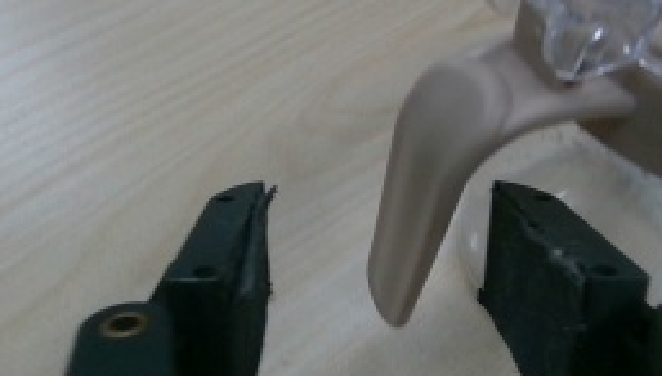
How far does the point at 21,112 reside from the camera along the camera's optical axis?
204 mm

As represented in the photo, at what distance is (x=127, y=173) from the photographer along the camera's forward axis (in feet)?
0.61

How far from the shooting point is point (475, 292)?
6.25 inches

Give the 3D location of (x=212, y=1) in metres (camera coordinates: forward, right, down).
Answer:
(0.243, -0.052, -0.081)

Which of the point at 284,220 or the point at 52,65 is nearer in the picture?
the point at 284,220

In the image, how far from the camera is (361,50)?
0.22 metres

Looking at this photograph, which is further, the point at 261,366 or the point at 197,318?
the point at 261,366

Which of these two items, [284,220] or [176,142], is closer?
[284,220]

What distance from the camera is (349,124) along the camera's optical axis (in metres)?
0.20

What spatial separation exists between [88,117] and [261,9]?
0.281 ft

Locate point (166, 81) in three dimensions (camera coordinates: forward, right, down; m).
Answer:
(0.213, -0.063, -0.041)

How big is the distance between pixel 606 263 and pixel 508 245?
0.066ft

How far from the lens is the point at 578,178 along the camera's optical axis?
0.18 m

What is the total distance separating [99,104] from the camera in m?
0.21

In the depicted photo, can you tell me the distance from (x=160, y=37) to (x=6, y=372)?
13.9 centimetres

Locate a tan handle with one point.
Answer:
(428, 178)

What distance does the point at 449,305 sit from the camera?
157 millimetres

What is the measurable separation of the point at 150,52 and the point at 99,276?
0.329ft
